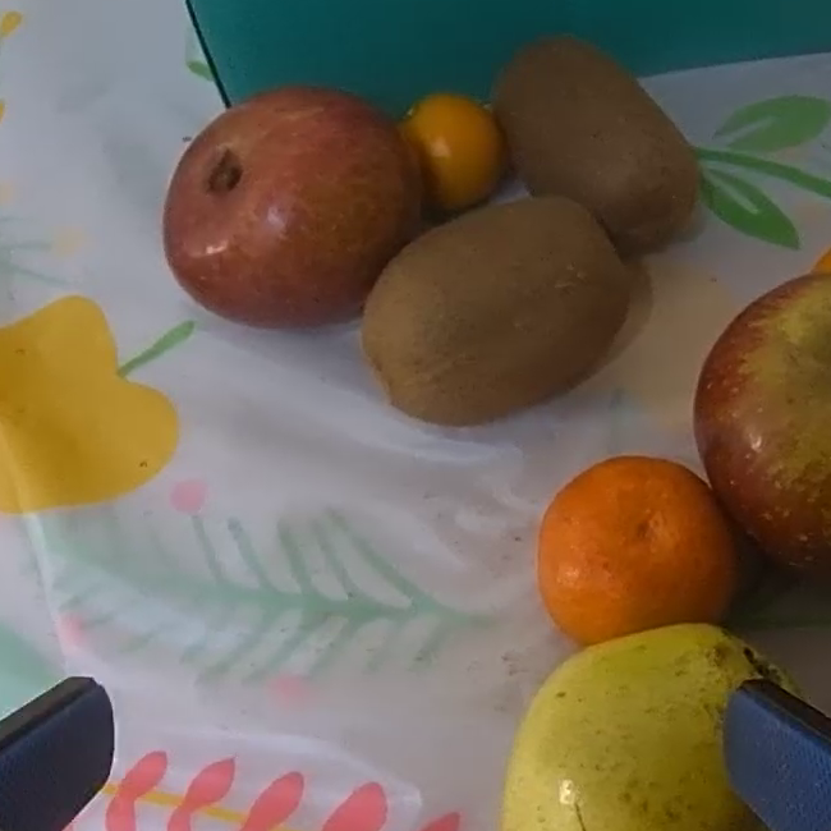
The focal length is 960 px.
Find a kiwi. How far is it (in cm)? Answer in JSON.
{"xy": [508, 302], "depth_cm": 22.0}
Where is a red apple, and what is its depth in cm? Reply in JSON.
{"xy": [294, 198], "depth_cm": 22.2}
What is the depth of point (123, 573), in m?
0.240
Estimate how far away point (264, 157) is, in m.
0.226
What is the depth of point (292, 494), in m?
0.245
